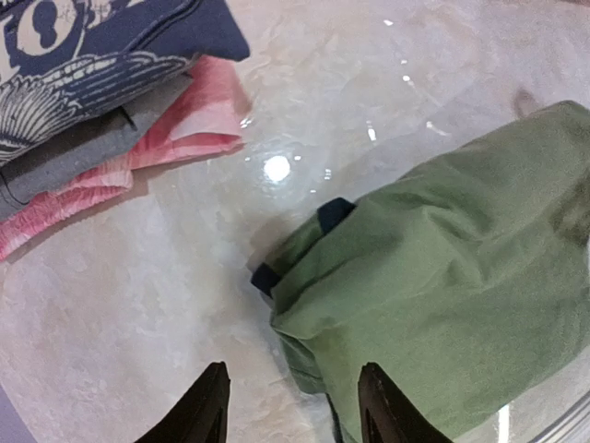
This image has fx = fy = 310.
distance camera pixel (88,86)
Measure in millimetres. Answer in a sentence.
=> Measured from the camera, pixel (88,86) is 102mm away.
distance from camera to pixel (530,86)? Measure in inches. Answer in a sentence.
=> The z-distance from the camera to pixel (530,86) is 9.0in.
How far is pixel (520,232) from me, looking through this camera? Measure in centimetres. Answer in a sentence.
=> Relative to the camera, pixel (520,232) sits at a depth of 20.0cm.
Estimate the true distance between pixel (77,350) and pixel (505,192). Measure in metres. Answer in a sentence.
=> Going straight from pixel (77,350) to pixel (505,192) covers 0.342m.
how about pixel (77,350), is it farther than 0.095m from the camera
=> Yes
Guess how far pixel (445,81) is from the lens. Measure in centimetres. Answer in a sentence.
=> Relative to the camera, pixel (445,81) sits at a depth of 22.1cm.
